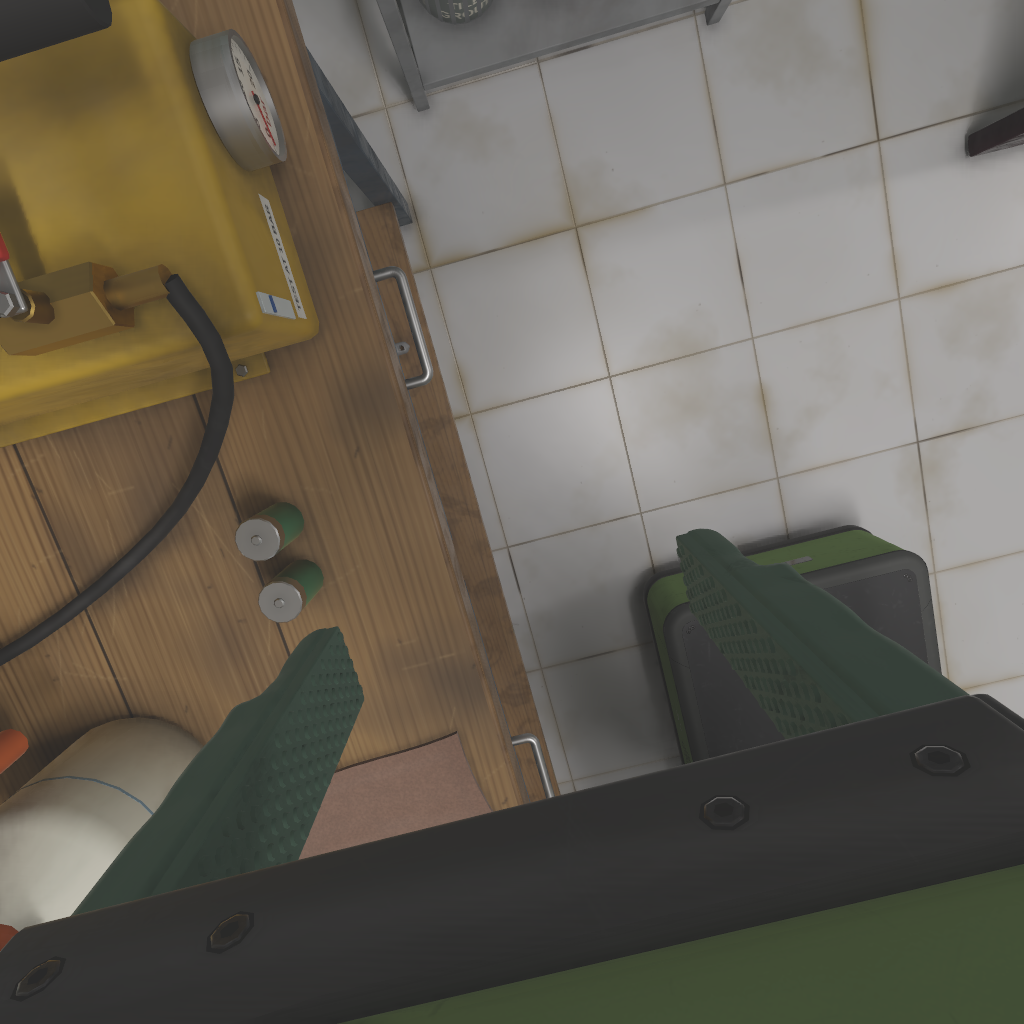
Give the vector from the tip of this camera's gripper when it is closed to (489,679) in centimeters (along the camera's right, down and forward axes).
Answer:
(-2.1, 11.9, 39.5)

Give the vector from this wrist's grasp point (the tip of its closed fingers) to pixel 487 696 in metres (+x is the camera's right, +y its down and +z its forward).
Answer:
(-0.022, 0.130, 0.381)

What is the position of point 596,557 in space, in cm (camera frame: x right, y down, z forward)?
(18.6, 10.0, 143.1)

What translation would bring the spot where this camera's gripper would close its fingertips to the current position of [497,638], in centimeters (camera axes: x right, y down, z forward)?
(-3.0, 21.8, 109.2)

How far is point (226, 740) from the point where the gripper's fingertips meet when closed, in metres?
0.080

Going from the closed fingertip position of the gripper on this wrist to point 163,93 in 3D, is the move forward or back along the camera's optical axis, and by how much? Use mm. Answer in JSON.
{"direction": "forward", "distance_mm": 162}

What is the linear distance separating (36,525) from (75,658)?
0.389 ft

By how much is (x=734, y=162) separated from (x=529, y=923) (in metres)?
1.461

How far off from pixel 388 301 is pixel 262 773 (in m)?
1.111

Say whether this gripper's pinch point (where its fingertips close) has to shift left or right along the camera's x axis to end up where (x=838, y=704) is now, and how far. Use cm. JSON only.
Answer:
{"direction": "right", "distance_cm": 4.5}

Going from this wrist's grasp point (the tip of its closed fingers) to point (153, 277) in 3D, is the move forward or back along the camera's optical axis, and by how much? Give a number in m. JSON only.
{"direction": "forward", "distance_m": 0.147}

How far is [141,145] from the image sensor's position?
0.351 metres

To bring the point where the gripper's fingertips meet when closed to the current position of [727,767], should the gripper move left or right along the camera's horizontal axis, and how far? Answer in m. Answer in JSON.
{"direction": "right", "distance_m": 0.022}

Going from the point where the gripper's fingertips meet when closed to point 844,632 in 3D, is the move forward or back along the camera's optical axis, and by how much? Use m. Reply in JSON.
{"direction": "back", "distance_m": 0.076}

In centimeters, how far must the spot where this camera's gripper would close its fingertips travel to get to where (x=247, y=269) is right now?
29.6

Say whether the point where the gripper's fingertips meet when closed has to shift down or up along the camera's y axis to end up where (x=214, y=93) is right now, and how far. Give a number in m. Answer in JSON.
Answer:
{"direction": "up", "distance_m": 0.265}

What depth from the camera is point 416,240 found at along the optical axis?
4.230 ft

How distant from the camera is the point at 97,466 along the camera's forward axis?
52.1 centimetres

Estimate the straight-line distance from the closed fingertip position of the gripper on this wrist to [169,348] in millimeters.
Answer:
306

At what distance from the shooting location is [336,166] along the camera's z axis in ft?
1.593
